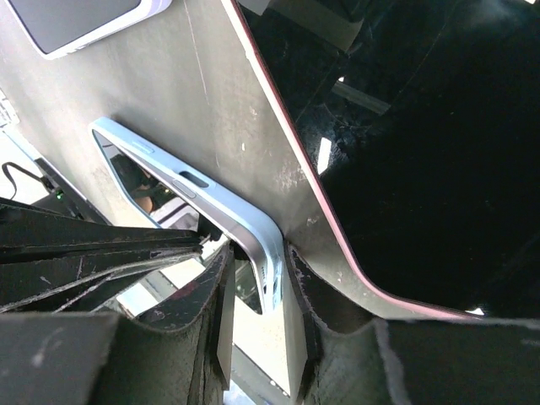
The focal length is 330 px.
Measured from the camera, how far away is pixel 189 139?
0.154 m

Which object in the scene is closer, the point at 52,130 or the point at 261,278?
the point at 261,278

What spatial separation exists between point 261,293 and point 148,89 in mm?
110

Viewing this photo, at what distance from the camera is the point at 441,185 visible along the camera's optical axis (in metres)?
0.068

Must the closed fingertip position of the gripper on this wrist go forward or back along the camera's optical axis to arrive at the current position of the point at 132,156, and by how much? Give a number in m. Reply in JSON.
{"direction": "forward", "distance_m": 0.030}

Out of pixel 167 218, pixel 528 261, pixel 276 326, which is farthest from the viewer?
pixel 276 326

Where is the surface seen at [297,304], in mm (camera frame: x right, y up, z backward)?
(7, -25, -83)

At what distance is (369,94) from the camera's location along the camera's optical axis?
0.068 m

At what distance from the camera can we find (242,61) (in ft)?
0.337

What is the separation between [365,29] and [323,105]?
19 mm

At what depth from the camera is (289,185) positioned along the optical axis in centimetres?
12.2

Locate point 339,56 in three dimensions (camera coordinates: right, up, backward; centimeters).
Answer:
(1.4, 3.1, -6.8)

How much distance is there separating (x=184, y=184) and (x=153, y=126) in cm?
4.1

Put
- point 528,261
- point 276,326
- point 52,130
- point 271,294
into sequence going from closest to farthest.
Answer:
point 528,261
point 271,294
point 276,326
point 52,130

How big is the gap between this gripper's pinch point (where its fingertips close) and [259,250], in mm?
10

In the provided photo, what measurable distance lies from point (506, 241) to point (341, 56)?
50mm

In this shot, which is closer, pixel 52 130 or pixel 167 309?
pixel 167 309

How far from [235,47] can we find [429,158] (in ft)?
0.222

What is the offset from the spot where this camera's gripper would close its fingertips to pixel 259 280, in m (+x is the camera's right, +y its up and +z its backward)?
(-0.001, -0.014, 0.000)

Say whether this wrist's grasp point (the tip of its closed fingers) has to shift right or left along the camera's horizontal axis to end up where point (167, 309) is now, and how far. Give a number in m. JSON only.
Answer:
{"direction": "left", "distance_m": 0.020}

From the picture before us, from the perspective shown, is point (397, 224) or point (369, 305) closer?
point (397, 224)

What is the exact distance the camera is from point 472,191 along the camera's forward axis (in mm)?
64

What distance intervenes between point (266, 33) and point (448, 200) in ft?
0.182

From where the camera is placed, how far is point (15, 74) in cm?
31.7

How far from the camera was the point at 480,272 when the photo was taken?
7.4 cm

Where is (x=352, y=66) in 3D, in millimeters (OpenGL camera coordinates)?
(17, 28, -67)

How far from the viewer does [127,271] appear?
160 millimetres
